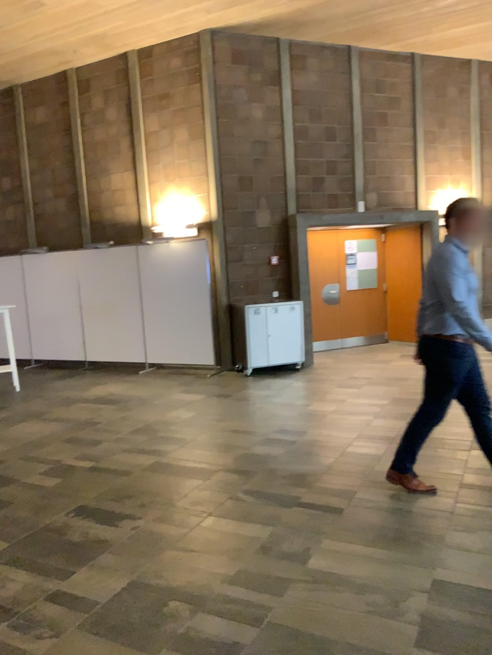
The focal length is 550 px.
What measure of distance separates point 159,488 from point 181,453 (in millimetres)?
701

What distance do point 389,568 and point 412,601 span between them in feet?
0.88

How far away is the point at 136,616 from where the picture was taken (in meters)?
2.43

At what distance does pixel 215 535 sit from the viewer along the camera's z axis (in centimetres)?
310

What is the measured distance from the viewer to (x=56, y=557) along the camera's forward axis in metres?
2.97

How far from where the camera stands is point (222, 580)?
8.69 ft

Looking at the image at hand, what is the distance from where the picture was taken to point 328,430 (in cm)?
489

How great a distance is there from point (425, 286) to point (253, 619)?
207cm

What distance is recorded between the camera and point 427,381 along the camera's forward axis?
339 cm

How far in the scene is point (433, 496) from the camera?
343 centimetres

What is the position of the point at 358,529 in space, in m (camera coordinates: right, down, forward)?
(0.63, 1.15, 3.08)

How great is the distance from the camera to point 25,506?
144 inches

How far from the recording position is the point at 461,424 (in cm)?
438

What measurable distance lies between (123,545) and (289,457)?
5.26 feet

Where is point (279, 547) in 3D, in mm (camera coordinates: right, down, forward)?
(173, 1188, 2928)

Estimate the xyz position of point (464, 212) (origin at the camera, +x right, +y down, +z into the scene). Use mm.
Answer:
(1275, -667, 3223)
